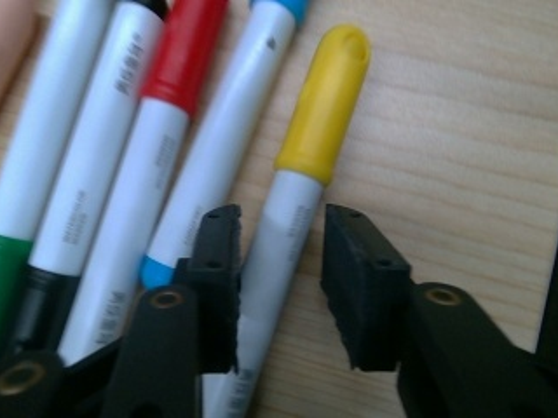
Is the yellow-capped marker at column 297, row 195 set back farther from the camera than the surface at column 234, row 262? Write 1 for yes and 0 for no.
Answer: 1
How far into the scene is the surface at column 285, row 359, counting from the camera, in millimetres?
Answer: The surface at column 285, row 359 sits about 114 mm away.
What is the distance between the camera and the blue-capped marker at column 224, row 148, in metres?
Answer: 0.107 m, roughly.
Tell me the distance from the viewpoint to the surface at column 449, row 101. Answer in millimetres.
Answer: Roughly 123 mm from the viewpoint.
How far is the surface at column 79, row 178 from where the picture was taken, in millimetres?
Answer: I'd say 103 mm.
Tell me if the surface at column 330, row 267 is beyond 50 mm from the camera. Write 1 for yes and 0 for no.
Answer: 1
